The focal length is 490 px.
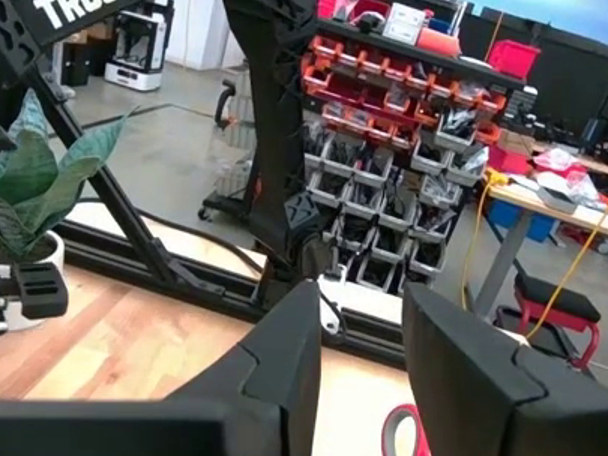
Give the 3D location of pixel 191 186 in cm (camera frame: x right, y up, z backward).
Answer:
(-72.8, 26.9, -313.6)

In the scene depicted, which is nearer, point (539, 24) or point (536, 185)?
point (536, 185)

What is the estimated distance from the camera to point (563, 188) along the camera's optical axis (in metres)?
2.181

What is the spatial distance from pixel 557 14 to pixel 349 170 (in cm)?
350.8

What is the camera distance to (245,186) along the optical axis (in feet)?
8.937

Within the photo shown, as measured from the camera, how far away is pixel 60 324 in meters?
0.506

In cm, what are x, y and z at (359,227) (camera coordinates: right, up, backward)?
(25.4, 0.4, -220.0)

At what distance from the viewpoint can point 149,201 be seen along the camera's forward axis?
277.4 cm

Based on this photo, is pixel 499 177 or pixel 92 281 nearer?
pixel 92 281

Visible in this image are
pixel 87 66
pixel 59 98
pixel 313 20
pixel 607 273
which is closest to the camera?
pixel 313 20

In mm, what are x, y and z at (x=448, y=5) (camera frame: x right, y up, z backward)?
(1089, 1684, -3574)

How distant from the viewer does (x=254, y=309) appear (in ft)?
1.954

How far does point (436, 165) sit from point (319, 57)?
69.6cm

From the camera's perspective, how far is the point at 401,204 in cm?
218.9

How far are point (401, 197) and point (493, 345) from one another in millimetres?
2152

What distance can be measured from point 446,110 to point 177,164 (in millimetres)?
2078

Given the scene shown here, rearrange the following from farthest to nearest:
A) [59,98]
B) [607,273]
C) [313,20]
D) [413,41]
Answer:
[607,273], [413,41], [59,98], [313,20]

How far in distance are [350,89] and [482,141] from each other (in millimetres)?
616

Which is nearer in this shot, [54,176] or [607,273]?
[54,176]

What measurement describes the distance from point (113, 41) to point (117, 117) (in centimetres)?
154.6

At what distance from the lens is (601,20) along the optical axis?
4.247 meters

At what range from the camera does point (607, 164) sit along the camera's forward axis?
4035 mm

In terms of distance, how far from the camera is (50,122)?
0.527m
